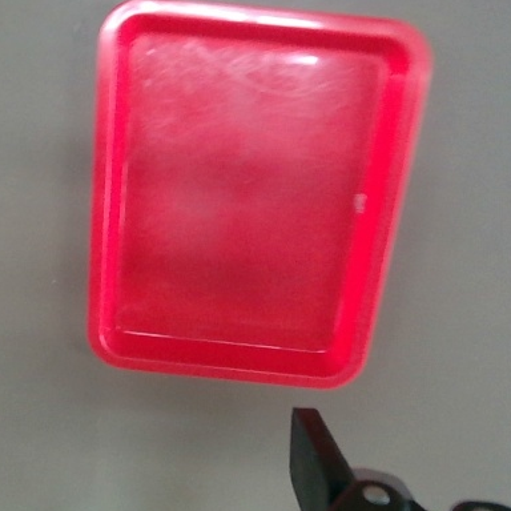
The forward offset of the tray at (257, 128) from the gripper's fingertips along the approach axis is 0.309 meters.
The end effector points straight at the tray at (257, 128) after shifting 0.083 meters to the right and 0.116 meters up.
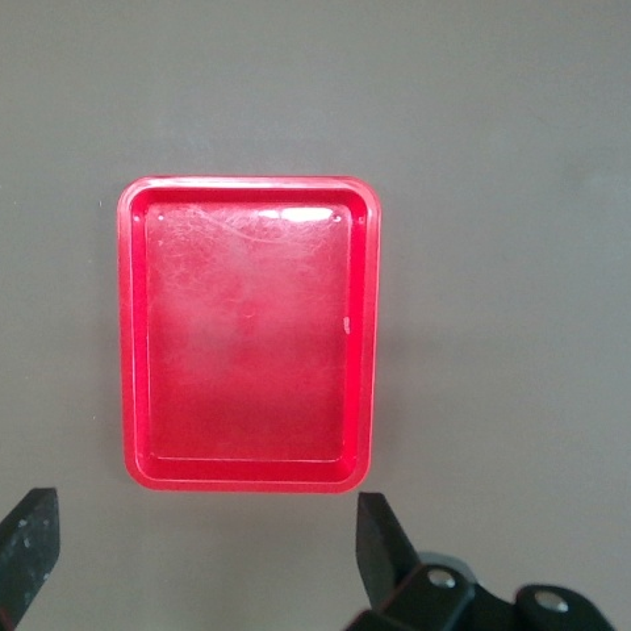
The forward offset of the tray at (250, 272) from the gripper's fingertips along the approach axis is 0.395 meters.
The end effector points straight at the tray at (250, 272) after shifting 0.019 meters to the right and 0.063 meters up.
